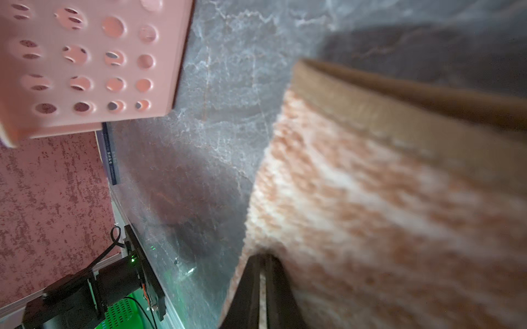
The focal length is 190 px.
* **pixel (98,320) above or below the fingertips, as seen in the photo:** below
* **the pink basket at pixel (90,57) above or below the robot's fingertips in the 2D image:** above
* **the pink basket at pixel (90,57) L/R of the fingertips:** left
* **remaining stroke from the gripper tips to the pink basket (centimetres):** 4.7
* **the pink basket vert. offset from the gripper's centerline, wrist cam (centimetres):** 9.0 up
